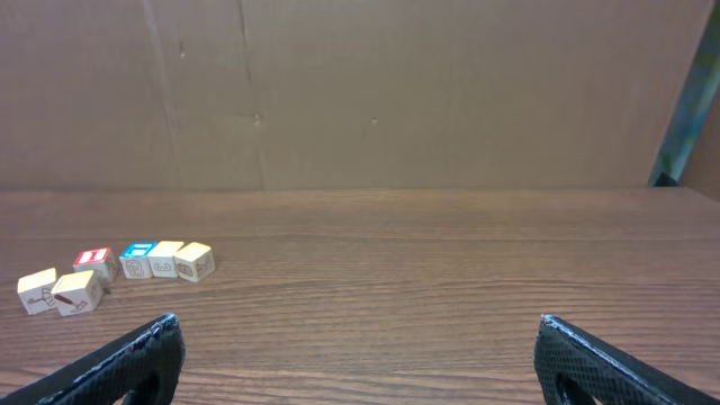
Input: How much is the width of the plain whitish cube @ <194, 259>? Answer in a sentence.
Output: That'd be about 1.5 inches.
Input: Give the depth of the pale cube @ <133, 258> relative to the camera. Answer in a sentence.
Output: It's about 16.0 inches away.
